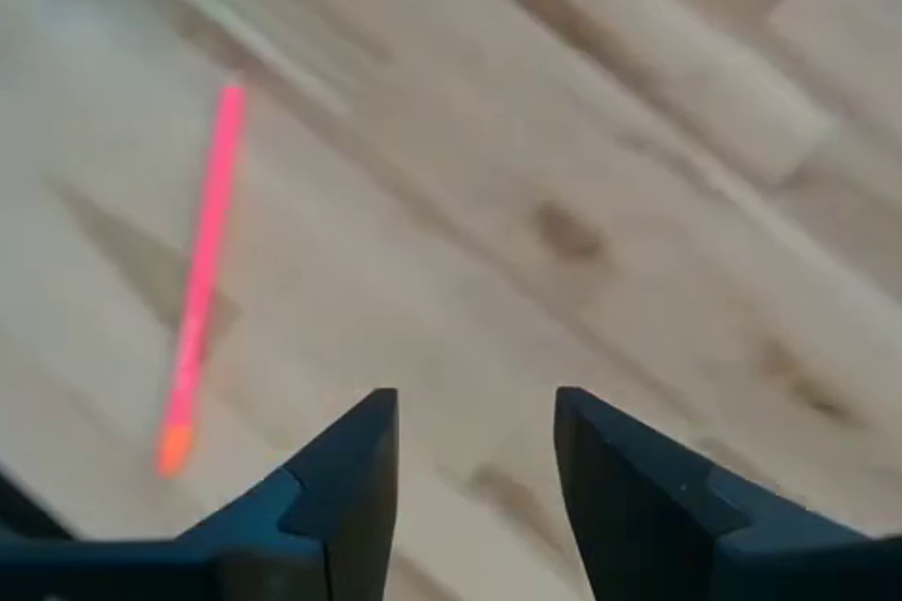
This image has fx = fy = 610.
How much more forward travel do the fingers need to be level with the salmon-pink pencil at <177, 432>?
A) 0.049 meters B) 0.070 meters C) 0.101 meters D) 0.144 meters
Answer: D
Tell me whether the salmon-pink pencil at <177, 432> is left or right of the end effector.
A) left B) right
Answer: A
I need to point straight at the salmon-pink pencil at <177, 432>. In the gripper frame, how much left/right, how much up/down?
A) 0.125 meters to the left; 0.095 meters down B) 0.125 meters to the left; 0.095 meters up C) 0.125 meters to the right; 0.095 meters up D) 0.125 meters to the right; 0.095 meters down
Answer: A
